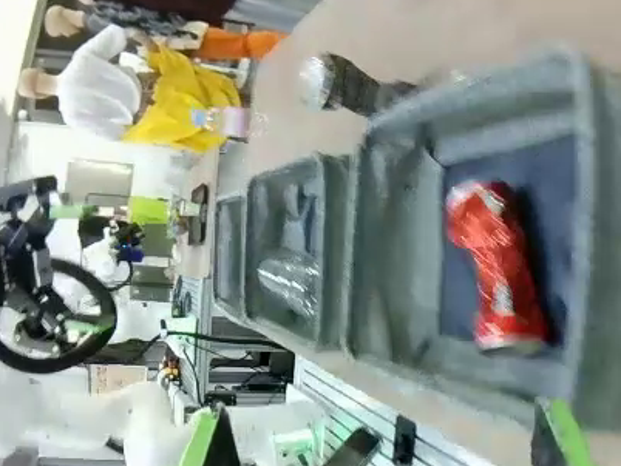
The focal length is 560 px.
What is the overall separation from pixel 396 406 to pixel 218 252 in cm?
65.1

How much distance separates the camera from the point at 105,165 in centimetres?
518.7

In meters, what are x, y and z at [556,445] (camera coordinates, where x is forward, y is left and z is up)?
(0.109, -0.054, -0.047)

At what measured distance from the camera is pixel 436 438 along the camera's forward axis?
0.728 metres

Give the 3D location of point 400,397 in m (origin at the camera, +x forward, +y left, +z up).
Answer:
(0.570, -0.094, -0.174)

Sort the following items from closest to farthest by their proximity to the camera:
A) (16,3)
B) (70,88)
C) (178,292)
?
(70,88), (178,292), (16,3)

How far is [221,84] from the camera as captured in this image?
9.025 ft

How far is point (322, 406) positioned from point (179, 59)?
1994 mm

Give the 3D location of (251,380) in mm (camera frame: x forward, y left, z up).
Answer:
(2648, 297, -710)

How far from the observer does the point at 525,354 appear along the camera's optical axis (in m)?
0.383

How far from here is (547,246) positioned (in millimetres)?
381

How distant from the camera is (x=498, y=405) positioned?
12.84 inches

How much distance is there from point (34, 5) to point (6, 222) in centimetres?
467.9

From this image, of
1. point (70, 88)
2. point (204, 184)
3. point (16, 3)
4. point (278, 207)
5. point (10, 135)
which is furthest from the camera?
point (10, 135)

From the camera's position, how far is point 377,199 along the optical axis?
0.530 m

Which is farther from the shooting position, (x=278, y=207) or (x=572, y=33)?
(x=278, y=207)

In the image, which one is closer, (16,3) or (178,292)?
(178,292)

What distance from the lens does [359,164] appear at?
0.521 metres

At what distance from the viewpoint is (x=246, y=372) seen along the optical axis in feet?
8.694

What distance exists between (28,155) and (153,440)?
473.4 centimetres

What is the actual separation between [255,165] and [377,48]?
575mm

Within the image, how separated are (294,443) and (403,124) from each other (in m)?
0.799

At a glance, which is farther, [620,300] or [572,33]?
[572,33]
